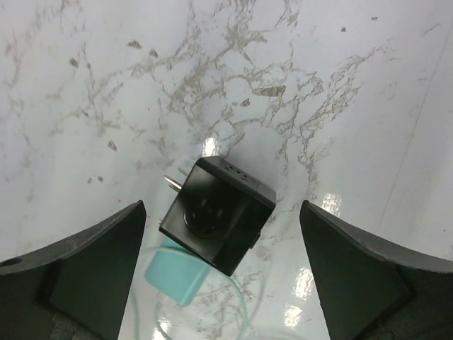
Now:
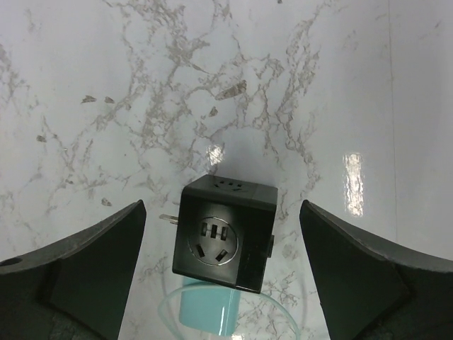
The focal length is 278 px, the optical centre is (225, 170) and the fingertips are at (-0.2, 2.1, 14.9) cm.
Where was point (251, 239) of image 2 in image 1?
[243, 225]
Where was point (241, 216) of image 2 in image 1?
[242, 202]
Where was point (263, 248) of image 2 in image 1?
[251, 237]
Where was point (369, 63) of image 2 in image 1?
[397, 115]
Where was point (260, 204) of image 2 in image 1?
[262, 198]
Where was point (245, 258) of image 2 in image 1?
[230, 240]
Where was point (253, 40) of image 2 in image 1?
[307, 54]
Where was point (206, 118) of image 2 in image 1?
[237, 106]
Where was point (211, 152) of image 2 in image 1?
[229, 138]
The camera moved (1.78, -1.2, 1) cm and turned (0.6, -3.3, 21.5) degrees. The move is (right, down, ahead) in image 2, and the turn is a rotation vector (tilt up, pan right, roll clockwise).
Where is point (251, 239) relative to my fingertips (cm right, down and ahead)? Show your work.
In image 1: (243, 225)
Lens distortion: small
With the camera's turn undone = (243, 225) rotated by (-0.6, 3.3, -21.5) degrees = (279, 215)
Disparity in x = 279 - 251 = 28 px
Pixels from centre = 279 - 225 = 54 px
Depth = (focal length * move right - pixels from centre * move ahead) / disparity = (278 * 1.78 - 54 * 1) / 28 = (494.84 - 54) / 28 = 440.84 / 28 = 15.7 cm
Right of the camera = (x - centre x) * depth / focal length = (251 - 225) * 15.7 / 278 = 1.5 cm
Down from the camera = (y - centre y) * depth / focal length = (239 - 170) * 15.7 / 278 = 3.9 cm
From the fingertips = (right, down, depth) - fingertips = (1.5, 3.9, 15.7) - (-0.2, 2.1, 14.9) = (1.7, 1.8, 0.8) cm
Between the fingers? no
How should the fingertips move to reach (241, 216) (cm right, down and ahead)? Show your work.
In image 1: (242, 202)
Lens distortion: small
With the camera's turn undone = (242, 202) rotated by (-0.6, 3.3, -21.5) degrees = (269, 194)
Disparity in x = 269 - 241 = 28 px
Pixels from centre = 269 - 225 = 44 px
Depth = (focal length * move right - pixels from centre * move ahead) / disparity = (278 * 1.78 - 44 * 1) / 28 = (494.84 - 44) / 28 = 450.84 / 28 = 16.1 cm
Right of the camera = (x - centre x) * depth / focal length = (241 - 225) * 16.1 / 278 = 0.9 cm
Down from the camera = (y - centre y) * depth / focal length = (216 - 170) * 16.1 / 278 = 2.7 cm
From the fingertips = (right, down, depth) - fingertips = (0.9, 2.7, 16.1) - (-0.2, 2.1, 14.9) = (1.1, 0.6, 1.2) cm
Between the fingers? maybe
